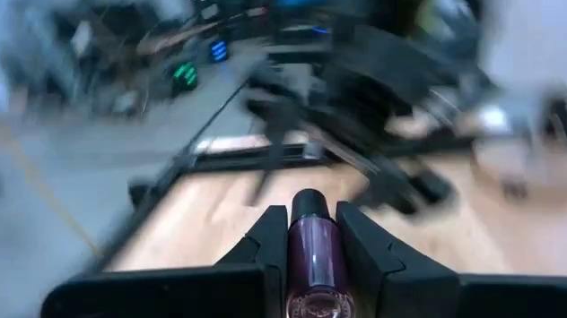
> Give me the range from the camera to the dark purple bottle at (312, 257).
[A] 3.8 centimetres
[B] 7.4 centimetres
[B] 7.4 centimetres
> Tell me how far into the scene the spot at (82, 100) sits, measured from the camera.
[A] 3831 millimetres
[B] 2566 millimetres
[A] 3831 millimetres
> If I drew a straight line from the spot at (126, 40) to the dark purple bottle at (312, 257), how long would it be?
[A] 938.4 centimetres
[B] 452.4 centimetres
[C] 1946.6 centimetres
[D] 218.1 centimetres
[B] 452.4 centimetres
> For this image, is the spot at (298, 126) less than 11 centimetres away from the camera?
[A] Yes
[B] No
[B] No
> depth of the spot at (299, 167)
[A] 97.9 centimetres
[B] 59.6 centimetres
[B] 59.6 centimetres
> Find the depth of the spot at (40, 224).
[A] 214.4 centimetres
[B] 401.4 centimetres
[A] 214.4 centimetres
